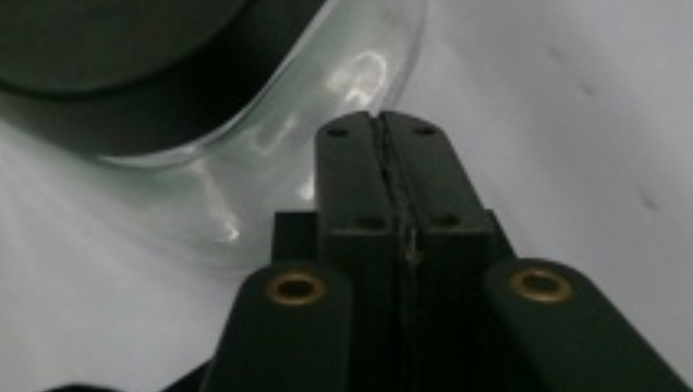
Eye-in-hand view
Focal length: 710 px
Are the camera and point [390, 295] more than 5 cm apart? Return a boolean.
True
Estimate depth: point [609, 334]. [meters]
0.065 m.
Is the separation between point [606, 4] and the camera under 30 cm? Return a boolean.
True
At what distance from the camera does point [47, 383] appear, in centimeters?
13.3 cm.
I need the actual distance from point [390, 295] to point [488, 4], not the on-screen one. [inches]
3.8 in.
